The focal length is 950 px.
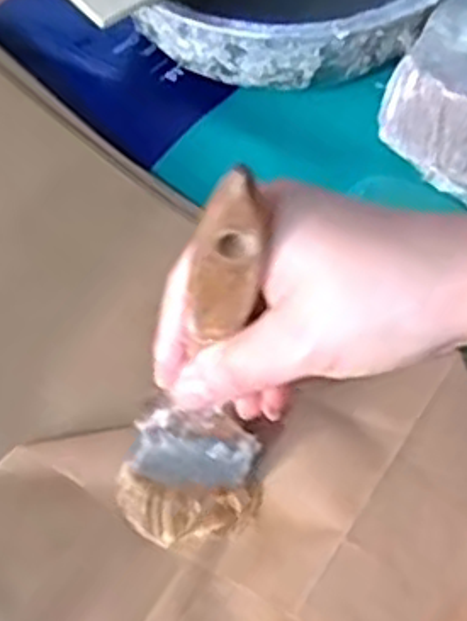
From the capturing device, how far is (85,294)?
1.442ft

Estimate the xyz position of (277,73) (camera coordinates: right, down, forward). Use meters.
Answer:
(0.024, -0.126, 0.497)

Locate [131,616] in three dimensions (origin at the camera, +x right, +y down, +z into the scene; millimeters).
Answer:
(-38, 114, 367)

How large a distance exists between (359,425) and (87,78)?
0.887 feet

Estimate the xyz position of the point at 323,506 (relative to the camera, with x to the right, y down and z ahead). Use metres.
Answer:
(0.035, 0.076, 0.377)

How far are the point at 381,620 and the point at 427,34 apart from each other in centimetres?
28.7

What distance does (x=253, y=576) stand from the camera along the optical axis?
0.366 m

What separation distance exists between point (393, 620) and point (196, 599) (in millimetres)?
73

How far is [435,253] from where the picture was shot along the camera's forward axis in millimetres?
296

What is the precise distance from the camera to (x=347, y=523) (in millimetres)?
369

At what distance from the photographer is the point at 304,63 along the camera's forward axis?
49.2 centimetres

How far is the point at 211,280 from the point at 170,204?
17.8cm

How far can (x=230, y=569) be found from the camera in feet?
1.219

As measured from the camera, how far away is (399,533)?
1.198 feet

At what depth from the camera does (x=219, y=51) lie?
0.493 metres

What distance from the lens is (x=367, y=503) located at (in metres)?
0.372
